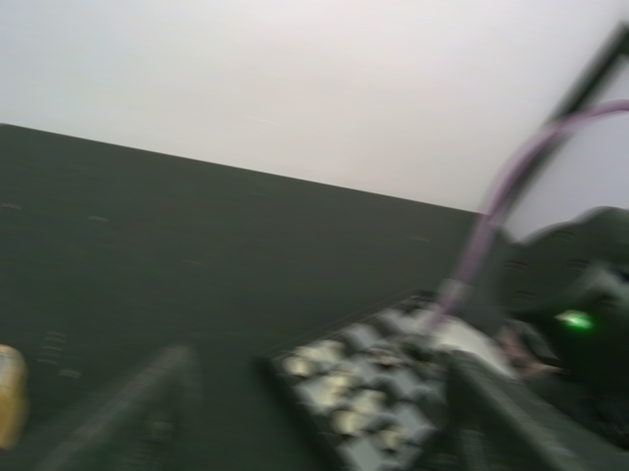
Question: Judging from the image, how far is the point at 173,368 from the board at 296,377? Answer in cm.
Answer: 29.6 centimetres

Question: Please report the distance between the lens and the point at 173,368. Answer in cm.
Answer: 8.3 centimetres

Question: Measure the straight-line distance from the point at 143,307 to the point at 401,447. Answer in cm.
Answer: 27.7 centimetres

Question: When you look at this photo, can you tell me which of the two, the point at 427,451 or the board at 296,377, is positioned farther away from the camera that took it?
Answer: the board at 296,377

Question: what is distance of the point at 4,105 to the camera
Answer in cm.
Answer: 54.9 centimetres

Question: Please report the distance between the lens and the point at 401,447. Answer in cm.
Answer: 34.2 centimetres

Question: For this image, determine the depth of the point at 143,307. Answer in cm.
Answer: 38.0 centimetres

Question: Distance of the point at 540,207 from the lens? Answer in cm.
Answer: 89.0 centimetres

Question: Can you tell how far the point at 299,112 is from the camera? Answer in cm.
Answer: 67.7 centimetres

